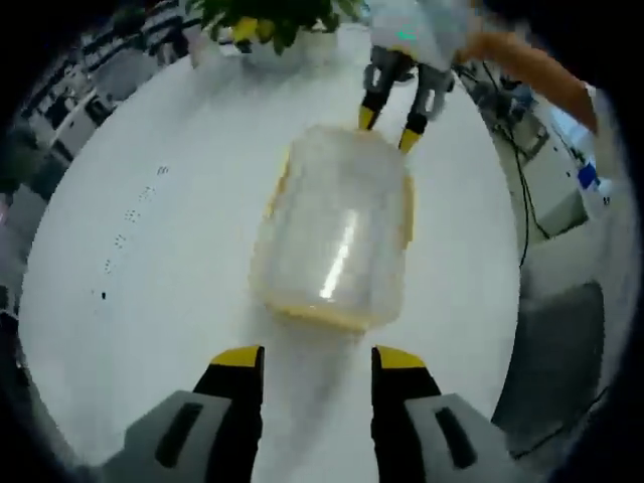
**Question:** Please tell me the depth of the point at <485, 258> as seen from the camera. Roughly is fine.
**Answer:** 9 in

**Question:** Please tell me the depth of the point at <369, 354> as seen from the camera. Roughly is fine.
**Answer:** 7 in

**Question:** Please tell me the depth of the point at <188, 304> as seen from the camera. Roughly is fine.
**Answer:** 8 in

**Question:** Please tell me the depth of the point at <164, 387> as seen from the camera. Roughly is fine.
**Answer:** 6 in

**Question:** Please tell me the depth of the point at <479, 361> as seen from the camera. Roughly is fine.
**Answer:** 7 in

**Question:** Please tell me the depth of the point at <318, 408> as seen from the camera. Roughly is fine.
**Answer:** 7 in

